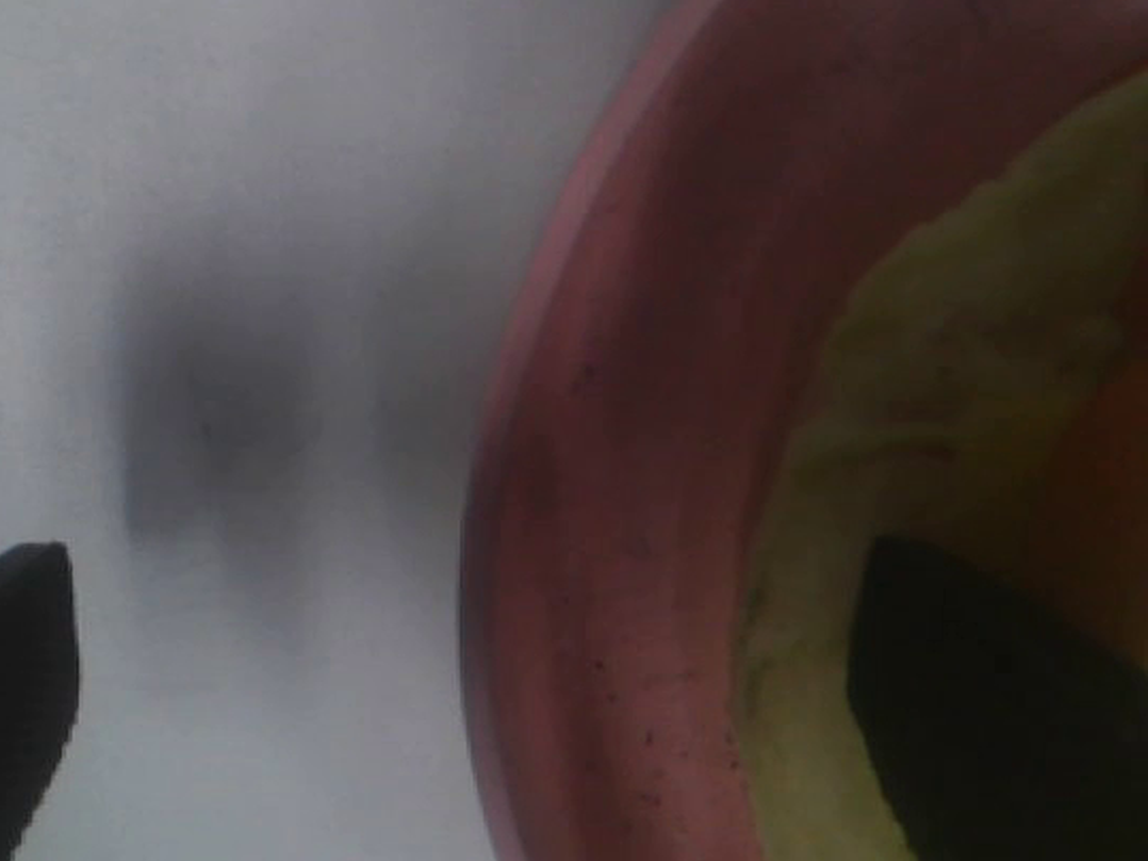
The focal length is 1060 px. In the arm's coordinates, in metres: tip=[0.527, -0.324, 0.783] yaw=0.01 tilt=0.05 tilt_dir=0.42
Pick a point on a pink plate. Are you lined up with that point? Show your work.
Pink plate: pixel (640, 510)
Going straight down, the gripper lands at: (454, 504)
Gap right in the image ≈ 0.021 m
Gap up in the image ≈ 0.009 m
Image right, in the arm's axes = (cos(yaw), sin(yaw)) = (cos(0.01), sin(0.01)) = (1.000, 0.010)
Image up, in the arm's axes = (-sin(yaw), cos(yaw)) = (-0.010, 1.000)
Move = gap right · image right + gap up · image up = 0.021 · (1.000, 0.010) + 0.009 · (-0.010, 1.000) = (0.021, 0.009) m
Target = tip + move = (0.527, -0.324) + (0.021, 0.009) = (0.548, -0.315) m
Length of the move = √(0.021² + 0.009²) = 0.023 m
Lined up (within 0.02 m)? 0.023 ≥ 0.02, so no
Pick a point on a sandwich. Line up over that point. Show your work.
Sandwich: pixel (936, 363)
Going straight down, the gripper lands at: (454, 504)
Gap right in the image ≈ 0.051 m
Gap up in the image ≈ 0.029 m
Image right, in the arm's axes = (cos(yaw), sin(yaw)) = (cos(0.01), sin(0.01)) = (1.000, 0.010)
Image up, in the arm's axes = (-sin(yaw), cos(yaw)) = (-0.010, 1.000)
Move = gap right · image right + gap up · image up = 0.051 · (1.000, 0.010) + 0.029 · (-0.010, 1.000) = (0.051, 0.030) m
Target = tip + move = (0.527, -0.324) + (0.051, 0.030) = (0.578, -0.294) m
Length of the move = √(0.051² + 0.030²) = 0.059 m
Lined up before moving (within 0.02 m)? 0.059 ≥ 0.02, so no
